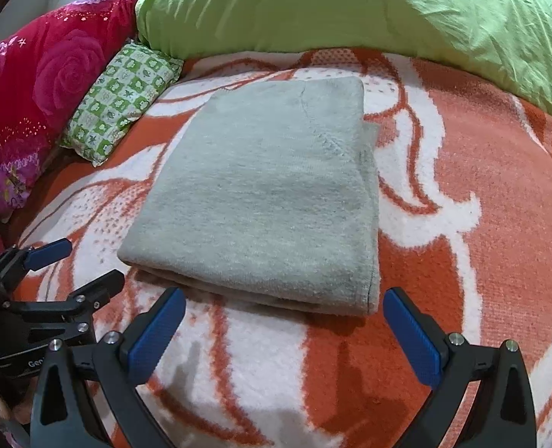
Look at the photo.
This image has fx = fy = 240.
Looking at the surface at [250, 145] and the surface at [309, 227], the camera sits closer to the surface at [309, 227].
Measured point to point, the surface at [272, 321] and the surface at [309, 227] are 0.080 metres apart.
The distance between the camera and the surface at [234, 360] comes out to 0.156 metres.
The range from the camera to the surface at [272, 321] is 0.174 metres.
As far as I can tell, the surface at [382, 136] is 0.269 metres from the camera.
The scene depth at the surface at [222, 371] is 0.151 metres.
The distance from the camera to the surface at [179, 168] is 0.215 metres.
